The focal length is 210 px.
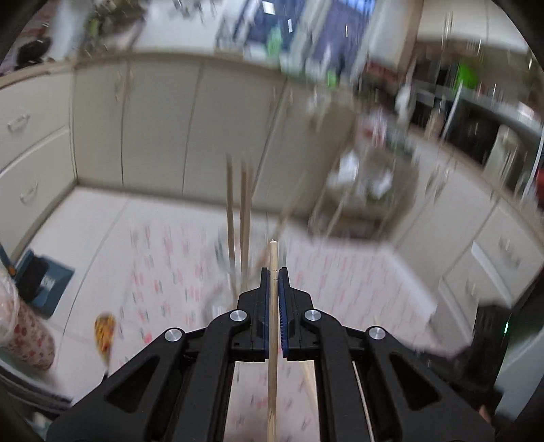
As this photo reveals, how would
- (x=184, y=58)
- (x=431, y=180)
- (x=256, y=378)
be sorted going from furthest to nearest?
(x=431, y=180)
(x=184, y=58)
(x=256, y=378)

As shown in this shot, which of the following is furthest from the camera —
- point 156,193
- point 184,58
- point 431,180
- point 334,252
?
point 156,193

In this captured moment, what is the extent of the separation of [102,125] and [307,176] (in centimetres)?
114.4

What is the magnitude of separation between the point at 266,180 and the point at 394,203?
67.5 centimetres

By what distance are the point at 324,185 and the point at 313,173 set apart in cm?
10.2

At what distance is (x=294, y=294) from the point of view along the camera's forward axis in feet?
0.323

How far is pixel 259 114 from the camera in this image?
0.865 metres

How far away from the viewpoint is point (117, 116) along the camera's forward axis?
725 mm

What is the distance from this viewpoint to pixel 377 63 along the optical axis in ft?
3.282

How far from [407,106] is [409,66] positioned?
0.646m

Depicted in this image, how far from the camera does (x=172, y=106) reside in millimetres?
773

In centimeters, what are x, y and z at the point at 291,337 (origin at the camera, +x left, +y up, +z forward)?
(-0.8, -4.4, 7.0)

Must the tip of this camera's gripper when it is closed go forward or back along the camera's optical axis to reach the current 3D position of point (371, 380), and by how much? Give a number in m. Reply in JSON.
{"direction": "back", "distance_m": 0.082}

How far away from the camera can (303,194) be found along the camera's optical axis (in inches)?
45.39

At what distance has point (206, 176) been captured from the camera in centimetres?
103.4

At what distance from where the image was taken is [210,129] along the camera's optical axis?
879mm

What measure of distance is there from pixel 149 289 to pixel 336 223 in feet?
3.068

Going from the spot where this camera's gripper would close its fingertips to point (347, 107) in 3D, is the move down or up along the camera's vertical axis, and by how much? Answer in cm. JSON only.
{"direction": "up", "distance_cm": 52.0}

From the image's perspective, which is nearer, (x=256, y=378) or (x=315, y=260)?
(x=256, y=378)

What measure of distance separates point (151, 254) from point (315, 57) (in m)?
1.669

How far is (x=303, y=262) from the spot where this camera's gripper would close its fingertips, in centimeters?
24.6

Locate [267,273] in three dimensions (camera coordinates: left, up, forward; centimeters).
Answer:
(0.2, -3.1, 12.1)

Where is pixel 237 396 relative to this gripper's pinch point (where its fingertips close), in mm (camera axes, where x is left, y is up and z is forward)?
(35, -155, 35)

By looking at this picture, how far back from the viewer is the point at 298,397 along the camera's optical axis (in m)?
0.178

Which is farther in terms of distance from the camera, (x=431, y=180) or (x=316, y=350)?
(x=431, y=180)

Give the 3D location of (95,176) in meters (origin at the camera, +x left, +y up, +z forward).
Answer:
(1.035, 0.262, 0.891)

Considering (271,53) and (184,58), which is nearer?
(184,58)
